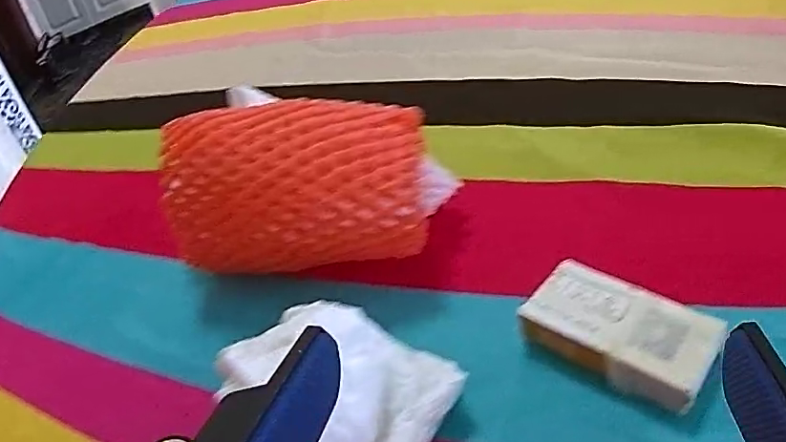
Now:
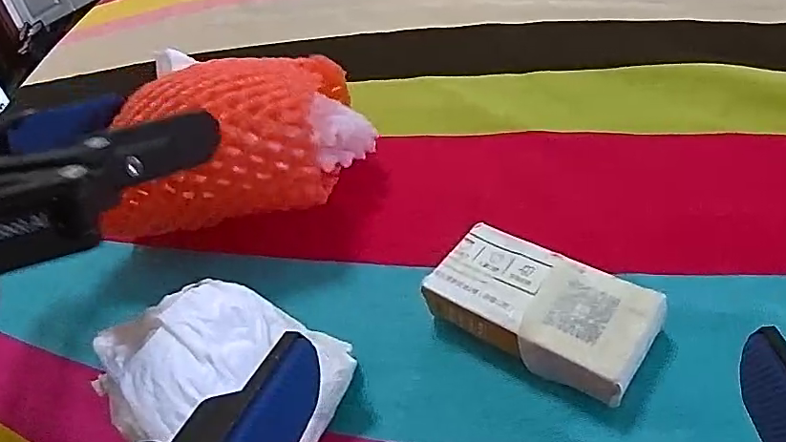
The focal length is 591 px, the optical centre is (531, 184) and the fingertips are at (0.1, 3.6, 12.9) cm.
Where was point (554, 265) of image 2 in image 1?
[634, 297]
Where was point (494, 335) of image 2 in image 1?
[582, 355]
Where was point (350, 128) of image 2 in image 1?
[434, 170]
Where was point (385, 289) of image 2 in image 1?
[481, 315]
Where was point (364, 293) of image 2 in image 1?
[461, 318]
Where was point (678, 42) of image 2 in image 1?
[722, 102]
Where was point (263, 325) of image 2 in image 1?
[372, 344]
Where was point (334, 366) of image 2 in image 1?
[442, 381]
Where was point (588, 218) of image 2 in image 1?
[658, 258]
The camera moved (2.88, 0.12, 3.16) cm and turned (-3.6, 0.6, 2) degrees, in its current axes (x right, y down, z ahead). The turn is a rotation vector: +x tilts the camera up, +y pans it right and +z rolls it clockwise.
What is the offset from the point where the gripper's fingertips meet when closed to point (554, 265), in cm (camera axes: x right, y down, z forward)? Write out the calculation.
Match in image 1: (634, 297)
Lens distortion: small
Corrected for the turn = (634, 297) rotated by (3.6, -0.6, -2) degrees = (630, 255)
Disparity in x = 630 - 554 = 76 px
Pixels from centre = 630 - 531 = 99 px
Depth = (focal length * move right - pixels from centre * move ahead) / disparity = (591 * 2.88 - 99 * 3.16) / 76 = (1702.08 - 312.84) / 76 = 1389.24 / 76 = 18.3 cm
Right of the camera = (x - centre x) * depth / focal length = (554 - 531) * 18.3 / 591 = 0.7 cm
Down from the camera = (y - centre y) * depth / focal length = (265 - 184) * 18.3 / 591 = 2.5 cm
Offset = (right, down, depth) - fingertips = (0.7, 2.5, 18.3) - (0.1, 3.6, 12.9) = (0.6, -1.1, 5.4) cm
Between the fingers? no
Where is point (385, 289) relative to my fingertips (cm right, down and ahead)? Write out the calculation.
Match in image 1: (481, 315)
Lens distortion: small
Corrected for the turn = (481, 315) rotated by (3.6, -0.6, -2) degrees = (479, 278)
Disparity in x = 479 - 385 = 94 px
Pixels from centre = 479 - 531 = -52 px
Depth = (focal length * move right - pixels from centre * move ahead) / disparity = (591 * 2.88 - (-52) * 3.16) / 94 = (1702.08 - (-164.32)) / 94 = 1866.4 / 94 = 19.9 cm
Right of the camera ~ -5.1 cm
Down from the camera ~ 3.7 cm
Offset = (right, down, depth) - fingertips = (-5.1, 3.7, 19.9) - (0.1, 3.6, 12.9) = (-5.2, 0.1, 7.0) cm
Between the fingers? no
